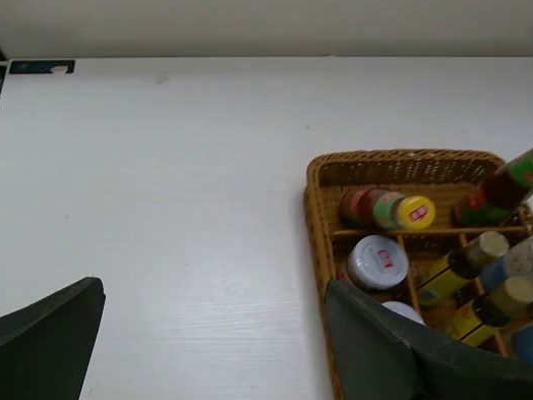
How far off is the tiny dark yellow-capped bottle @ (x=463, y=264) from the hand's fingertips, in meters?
0.368 m.
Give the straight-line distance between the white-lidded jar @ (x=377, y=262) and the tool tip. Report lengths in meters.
0.334 m.
